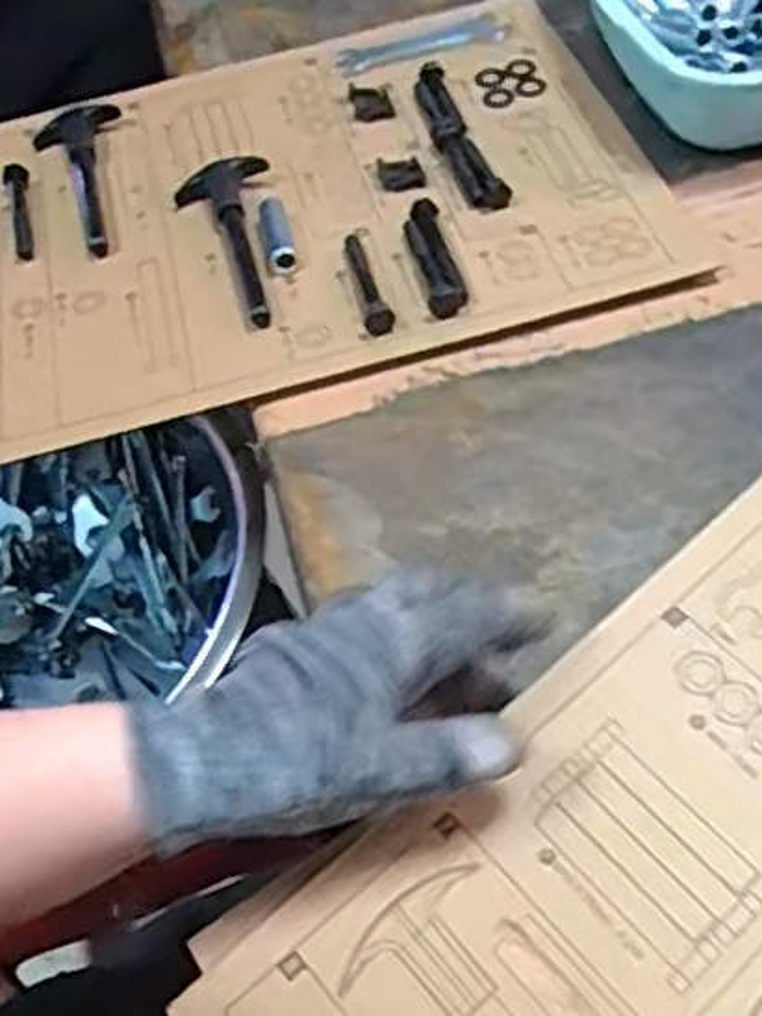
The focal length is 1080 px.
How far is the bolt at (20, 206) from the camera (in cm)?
63.3
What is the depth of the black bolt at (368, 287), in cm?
55.4
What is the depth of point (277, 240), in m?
0.585
